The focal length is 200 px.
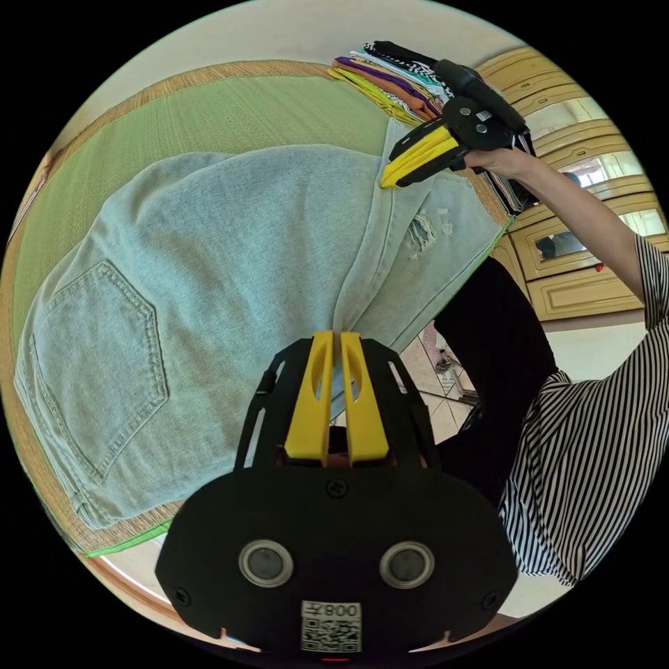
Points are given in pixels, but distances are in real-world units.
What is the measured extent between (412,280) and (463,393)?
4.409 ft

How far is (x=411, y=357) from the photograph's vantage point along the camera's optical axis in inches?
47.14

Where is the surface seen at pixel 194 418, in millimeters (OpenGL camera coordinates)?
(-154, -84, -166)

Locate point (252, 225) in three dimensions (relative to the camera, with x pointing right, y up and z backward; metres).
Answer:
(-0.096, 0.126, -0.184)

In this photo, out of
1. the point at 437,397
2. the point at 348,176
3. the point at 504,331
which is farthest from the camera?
the point at 437,397

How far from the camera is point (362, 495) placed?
0.04m

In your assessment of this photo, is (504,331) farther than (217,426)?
Yes

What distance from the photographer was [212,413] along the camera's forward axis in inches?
6.88

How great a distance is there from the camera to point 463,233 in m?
0.38

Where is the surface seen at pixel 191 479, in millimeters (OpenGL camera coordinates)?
(-168, -159, -150)

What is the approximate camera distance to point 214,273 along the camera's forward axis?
17.5 cm

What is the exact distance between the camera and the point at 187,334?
16.8 centimetres

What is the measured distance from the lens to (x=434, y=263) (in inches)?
12.64

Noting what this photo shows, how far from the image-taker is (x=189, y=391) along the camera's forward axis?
167mm

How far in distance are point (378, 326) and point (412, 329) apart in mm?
66

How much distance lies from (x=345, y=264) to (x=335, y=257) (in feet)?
0.06

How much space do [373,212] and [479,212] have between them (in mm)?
484

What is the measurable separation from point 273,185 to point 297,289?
13.2cm

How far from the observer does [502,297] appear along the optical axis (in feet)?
1.25

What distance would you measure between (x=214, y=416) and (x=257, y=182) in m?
0.26

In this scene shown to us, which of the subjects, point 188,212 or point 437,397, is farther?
point 437,397

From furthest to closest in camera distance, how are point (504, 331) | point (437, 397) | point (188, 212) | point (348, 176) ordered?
point (437, 397) > point (504, 331) > point (348, 176) > point (188, 212)

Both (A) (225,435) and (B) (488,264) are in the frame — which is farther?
(B) (488,264)
